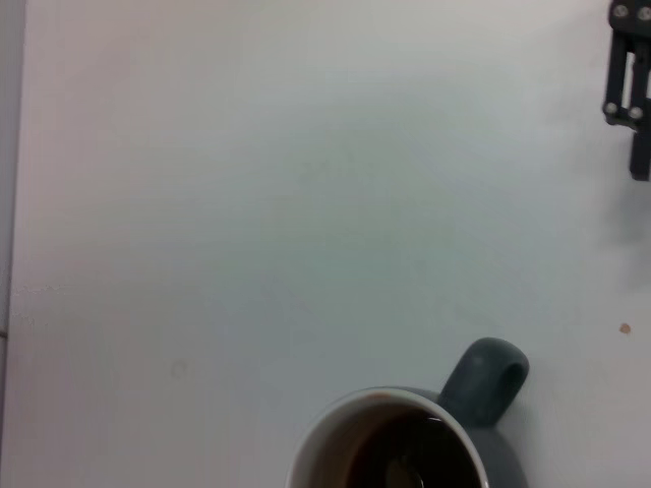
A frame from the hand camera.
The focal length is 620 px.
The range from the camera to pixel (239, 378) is 36 cm.
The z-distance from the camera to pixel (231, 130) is 43 cm.
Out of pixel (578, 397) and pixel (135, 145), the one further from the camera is pixel (135, 145).
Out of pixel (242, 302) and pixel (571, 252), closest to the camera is pixel (571, 252).
